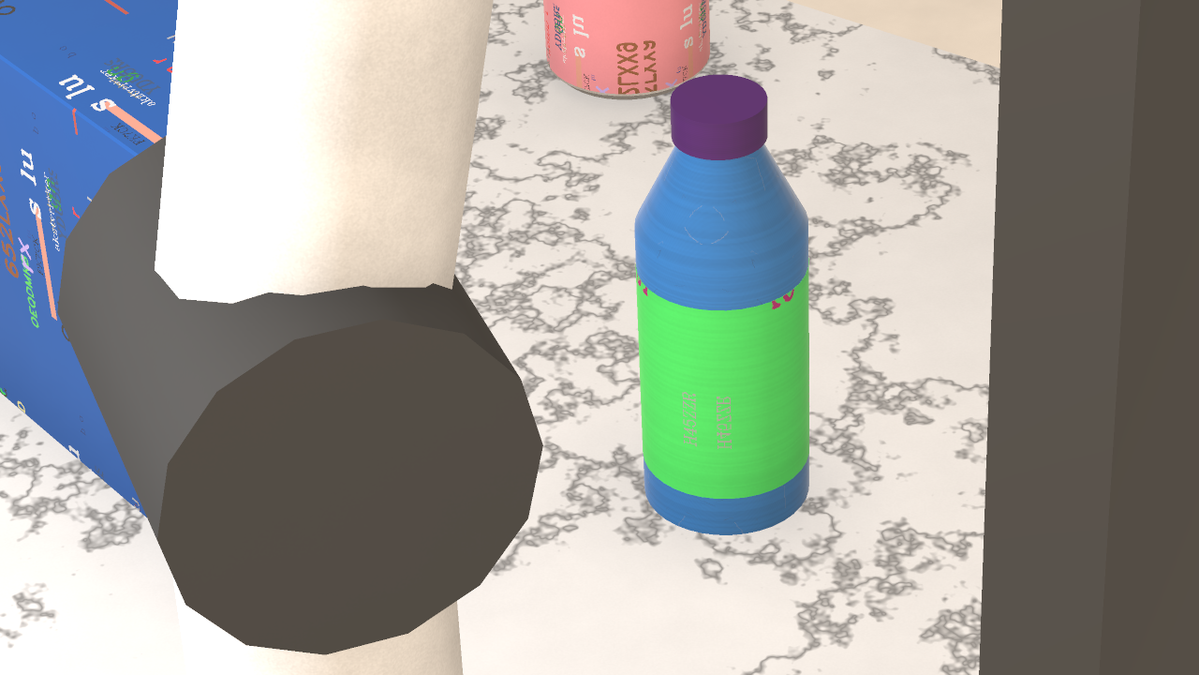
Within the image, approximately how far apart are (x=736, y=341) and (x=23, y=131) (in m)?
0.237

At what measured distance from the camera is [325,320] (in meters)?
0.781

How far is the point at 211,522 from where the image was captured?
0.795 meters

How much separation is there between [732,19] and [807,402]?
32.5 centimetres

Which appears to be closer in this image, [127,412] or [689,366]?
[127,412]

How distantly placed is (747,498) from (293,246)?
324mm

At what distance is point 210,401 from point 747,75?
0.584 metres

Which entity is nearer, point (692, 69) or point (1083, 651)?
point (1083, 651)

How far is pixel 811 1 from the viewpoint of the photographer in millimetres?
3005

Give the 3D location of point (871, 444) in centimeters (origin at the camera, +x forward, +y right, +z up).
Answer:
(112.1, 9.2, -3.6)

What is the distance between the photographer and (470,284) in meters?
1.211

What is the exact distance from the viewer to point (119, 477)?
1.107 meters

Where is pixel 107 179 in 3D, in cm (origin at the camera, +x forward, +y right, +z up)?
(85.7, -12.7, 4.1)

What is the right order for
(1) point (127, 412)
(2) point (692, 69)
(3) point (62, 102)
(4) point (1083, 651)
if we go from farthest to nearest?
(2) point (692, 69), (3) point (62, 102), (1) point (127, 412), (4) point (1083, 651)

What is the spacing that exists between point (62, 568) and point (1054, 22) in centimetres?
70.5

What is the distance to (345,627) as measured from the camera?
0.827 m

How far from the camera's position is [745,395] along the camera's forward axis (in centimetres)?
105.2

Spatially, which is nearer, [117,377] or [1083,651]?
[1083,651]

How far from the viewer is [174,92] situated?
2.599ft

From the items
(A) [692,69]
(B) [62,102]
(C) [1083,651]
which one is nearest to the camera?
(C) [1083,651]

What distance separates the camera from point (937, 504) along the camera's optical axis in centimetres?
109.2

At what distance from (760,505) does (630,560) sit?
0.150 feet

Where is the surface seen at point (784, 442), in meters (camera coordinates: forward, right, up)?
(1.070, 0.060, -0.034)
